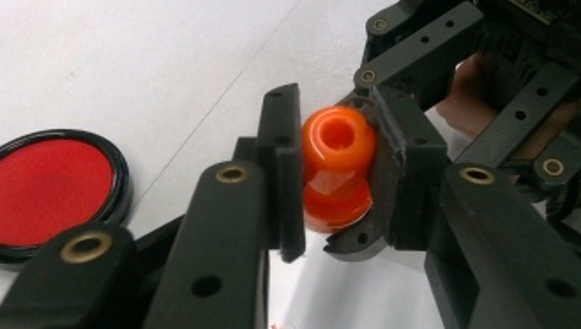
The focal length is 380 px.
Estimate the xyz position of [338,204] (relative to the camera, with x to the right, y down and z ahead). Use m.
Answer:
(0.013, 0.011, 0.103)

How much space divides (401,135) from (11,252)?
6.25 inches

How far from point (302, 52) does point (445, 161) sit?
20.6 cm

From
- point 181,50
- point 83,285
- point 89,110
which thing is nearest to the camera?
point 83,285

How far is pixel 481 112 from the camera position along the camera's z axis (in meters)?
0.168

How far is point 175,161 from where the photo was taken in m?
0.204

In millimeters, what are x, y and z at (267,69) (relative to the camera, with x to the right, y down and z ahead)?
(-15, -63, 253)

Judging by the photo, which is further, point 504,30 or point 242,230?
point 504,30

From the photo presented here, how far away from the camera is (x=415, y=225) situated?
0.281 ft

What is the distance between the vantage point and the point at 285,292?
0.559 ft

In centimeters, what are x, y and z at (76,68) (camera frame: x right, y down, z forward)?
(-13.0, -5.9, 23.6)

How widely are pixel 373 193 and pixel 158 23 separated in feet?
0.759

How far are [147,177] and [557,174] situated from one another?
17.4 cm

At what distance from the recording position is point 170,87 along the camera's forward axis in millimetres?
235

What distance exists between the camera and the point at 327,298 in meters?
0.171

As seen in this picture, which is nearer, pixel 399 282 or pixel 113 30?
pixel 399 282

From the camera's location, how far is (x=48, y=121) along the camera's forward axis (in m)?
0.211

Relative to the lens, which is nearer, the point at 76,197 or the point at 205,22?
the point at 76,197

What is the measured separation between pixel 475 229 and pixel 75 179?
174mm

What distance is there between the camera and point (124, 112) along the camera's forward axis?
220 mm

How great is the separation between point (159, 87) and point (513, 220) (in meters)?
0.215

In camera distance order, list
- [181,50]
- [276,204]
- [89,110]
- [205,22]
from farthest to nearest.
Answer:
[205,22] → [181,50] → [89,110] → [276,204]

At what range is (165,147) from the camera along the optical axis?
0.686 ft
